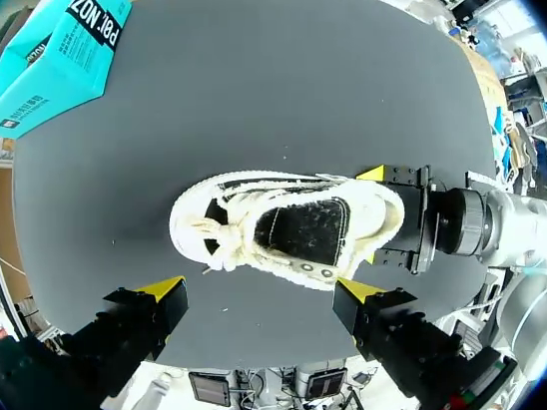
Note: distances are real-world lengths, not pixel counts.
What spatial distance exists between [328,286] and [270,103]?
21.3cm

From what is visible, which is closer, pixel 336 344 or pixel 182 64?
pixel 182 64

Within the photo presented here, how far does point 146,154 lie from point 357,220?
0.897ft

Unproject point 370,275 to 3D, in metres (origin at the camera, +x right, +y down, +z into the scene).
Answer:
(0.141, 0.101, 0.270)

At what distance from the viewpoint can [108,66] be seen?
7.79 inches

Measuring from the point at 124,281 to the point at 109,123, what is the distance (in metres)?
0.232

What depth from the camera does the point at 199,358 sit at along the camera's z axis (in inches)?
10.06

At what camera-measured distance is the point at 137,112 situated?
221 millimetres

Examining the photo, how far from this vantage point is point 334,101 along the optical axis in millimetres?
246

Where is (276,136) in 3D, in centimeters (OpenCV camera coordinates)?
(0.5, -8.2, 24.3)

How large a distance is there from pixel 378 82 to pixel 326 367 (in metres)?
1.104

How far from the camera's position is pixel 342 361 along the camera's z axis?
2.633 ft

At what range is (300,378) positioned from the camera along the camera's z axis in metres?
0.781

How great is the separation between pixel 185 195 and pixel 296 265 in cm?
13.2

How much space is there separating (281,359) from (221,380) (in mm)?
755

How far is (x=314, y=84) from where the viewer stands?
0.242 metres

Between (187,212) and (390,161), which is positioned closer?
(187,212)

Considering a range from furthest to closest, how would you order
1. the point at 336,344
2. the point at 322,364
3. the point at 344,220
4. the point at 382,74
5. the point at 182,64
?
the point at 322,364
the point at 336,344
the point at 382,74
the point at 182,64
the point at 344,220

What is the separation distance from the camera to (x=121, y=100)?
216mm

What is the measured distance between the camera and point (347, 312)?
0.086 metres

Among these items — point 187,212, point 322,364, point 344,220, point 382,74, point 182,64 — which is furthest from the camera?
point 322,364

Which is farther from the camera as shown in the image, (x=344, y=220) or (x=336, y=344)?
(x=336, y=344)

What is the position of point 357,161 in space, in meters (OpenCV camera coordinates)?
(0.110, -0.057, 0.255)
